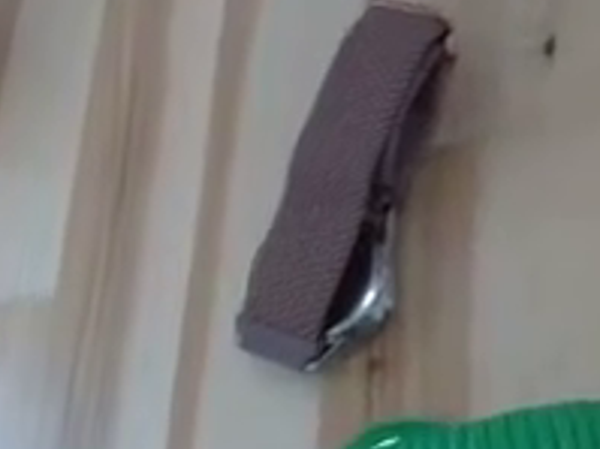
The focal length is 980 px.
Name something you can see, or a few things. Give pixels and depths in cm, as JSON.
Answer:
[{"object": "silvery clip", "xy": [336, 188], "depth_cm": 24.3}]

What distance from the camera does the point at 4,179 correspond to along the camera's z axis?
1.071ft

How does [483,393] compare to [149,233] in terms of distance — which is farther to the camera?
[149,233]

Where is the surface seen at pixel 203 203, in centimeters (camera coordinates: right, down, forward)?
(-2.5, -0.5, 28.9)

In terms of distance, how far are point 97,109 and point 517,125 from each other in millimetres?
132

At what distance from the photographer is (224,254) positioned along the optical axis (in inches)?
10.98

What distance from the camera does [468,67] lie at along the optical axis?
263mm

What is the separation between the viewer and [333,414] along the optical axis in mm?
246

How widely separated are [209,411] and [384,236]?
6.5cm

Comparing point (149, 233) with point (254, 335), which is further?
point (149, 233)

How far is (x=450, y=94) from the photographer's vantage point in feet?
0.862

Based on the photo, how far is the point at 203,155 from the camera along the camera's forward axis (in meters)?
0.294

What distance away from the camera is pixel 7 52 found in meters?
0.345

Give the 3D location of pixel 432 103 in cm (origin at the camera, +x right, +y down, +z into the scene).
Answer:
(3.5, -3.1, 25.7)

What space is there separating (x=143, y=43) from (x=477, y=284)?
136mm

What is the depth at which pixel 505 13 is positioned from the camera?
0.866 feet

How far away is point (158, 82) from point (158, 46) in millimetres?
12
